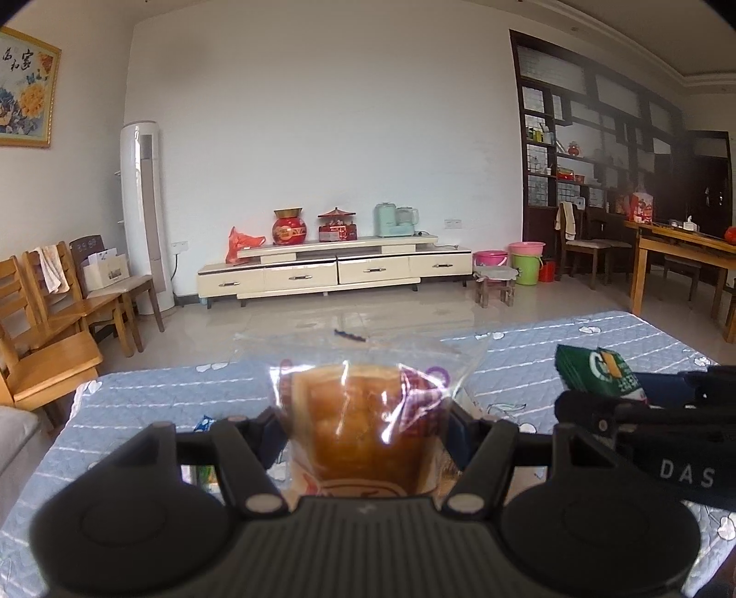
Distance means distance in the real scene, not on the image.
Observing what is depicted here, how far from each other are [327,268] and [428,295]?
842 millimetres

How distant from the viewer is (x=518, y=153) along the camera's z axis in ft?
9.40

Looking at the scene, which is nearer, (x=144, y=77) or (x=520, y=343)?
(x=520, y=343)

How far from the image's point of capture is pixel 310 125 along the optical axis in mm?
2587

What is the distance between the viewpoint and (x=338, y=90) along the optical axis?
2.50m

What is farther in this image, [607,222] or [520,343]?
[607,222]

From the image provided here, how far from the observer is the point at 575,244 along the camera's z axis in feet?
9.43

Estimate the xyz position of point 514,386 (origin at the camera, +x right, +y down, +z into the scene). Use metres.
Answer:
(0.237, 0.103, 0.516)

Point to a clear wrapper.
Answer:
(363, 414)

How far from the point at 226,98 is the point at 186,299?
1855 millimetres

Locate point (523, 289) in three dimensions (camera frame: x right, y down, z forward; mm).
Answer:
(1397, -286, 2856)

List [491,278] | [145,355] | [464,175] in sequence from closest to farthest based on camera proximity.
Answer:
[145,355] < [491,278] < [464,175]

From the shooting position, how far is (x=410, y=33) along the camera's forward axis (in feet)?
7.71

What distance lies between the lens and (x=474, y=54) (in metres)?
2.47

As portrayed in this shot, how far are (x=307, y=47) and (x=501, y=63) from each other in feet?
6.10

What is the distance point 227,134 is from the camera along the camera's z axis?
8.239 ft

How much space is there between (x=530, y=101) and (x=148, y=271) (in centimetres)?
393.2

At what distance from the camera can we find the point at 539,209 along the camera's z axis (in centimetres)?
305.5
